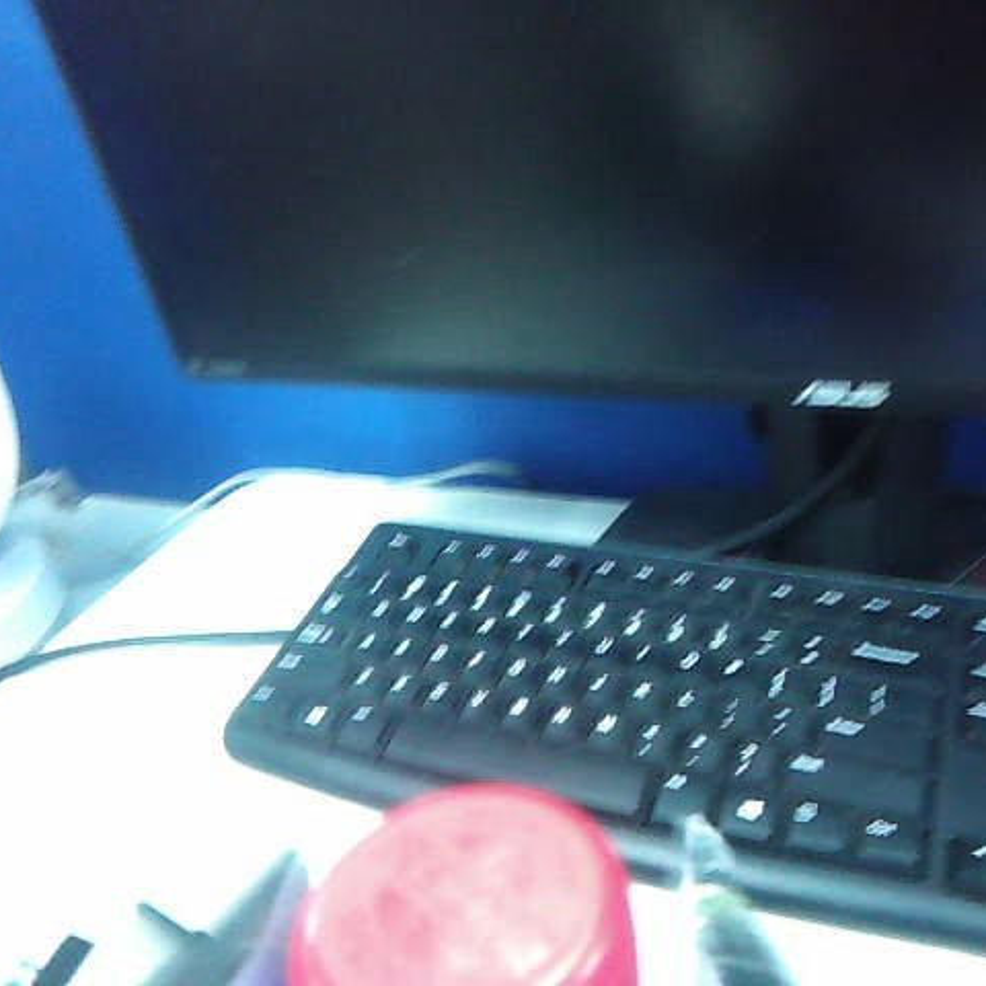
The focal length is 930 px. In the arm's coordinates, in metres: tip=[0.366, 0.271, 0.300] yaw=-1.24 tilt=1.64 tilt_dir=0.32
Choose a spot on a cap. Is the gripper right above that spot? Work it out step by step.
Cap: pixel (469, 890)
Where the gripper would land: (495, 853)
Error right in the image ≈ 0.001 m
Error up in the image ≈ -0.011 m
Image right, in the arm's axes = (cos(yaw), sin(yaw)) = (cos(-1.24), sin(-1.24)) = (0.325, -0.946)
Image up, in the arm's axes = (-sin(yaw), cos(yaw)) = (0.946, 0.325)
Move = error right × image right + error up × image up = 0.001 × (0.325, -0.946) + (-0.011) × (0.946, 0.325) = (-0.010, -0.005) m
Target = tip + move = (0.366, 0.271) + (-0.010, -0.005) = (0.356, 0.266) m
Length of the move = √((-0.010)² + (-0.005)²) = 0.011 m
Lined up (within 0.02 m)? 0.011 < 0.02, so yes
